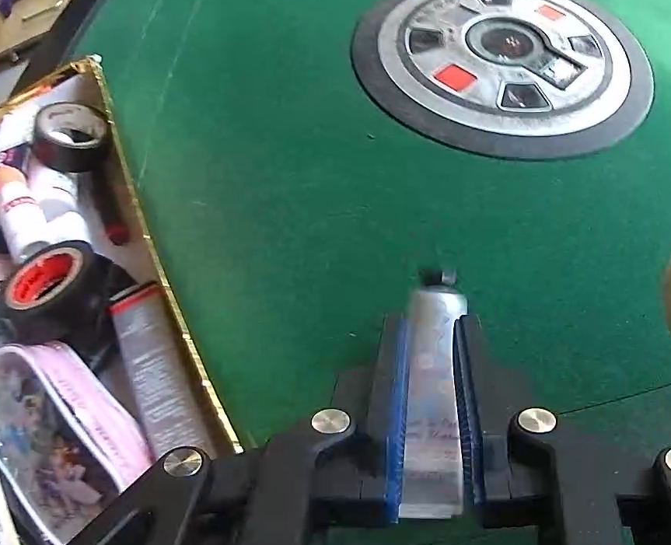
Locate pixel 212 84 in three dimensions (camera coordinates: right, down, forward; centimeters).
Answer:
(-9.6, -13.6, 33.1)

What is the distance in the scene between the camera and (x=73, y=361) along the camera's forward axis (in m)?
0.194

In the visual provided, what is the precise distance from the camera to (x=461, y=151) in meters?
0.270

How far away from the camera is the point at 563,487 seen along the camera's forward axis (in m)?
0.063

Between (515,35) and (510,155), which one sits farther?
(515,35)

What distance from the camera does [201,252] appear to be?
264mm

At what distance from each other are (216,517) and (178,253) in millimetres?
214

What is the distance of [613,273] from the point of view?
0.221m

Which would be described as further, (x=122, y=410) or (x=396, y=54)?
(x=396, y=54)

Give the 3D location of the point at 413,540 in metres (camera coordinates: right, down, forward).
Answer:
(0.028, 0.117, 0.182)

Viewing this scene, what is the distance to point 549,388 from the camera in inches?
7.95

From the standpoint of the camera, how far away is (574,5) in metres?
0.327

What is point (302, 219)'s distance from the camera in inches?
10.41

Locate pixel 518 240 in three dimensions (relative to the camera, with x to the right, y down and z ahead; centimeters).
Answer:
(9.6, -1.6, 23.8)

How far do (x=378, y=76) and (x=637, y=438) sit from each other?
27.4cm

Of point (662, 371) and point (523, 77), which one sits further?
point (523, 77)

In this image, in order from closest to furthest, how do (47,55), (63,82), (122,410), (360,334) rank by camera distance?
(122,410) → (360,334) → (63,82) → (47,55)

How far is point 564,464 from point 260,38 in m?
0.370

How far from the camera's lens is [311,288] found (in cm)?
24.4

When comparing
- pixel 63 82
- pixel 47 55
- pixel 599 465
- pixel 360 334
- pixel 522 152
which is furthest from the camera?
pixel 47 55

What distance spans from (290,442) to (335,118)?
25.2cm

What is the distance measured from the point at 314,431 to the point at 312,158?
0.728 feet

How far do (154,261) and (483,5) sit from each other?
319mm
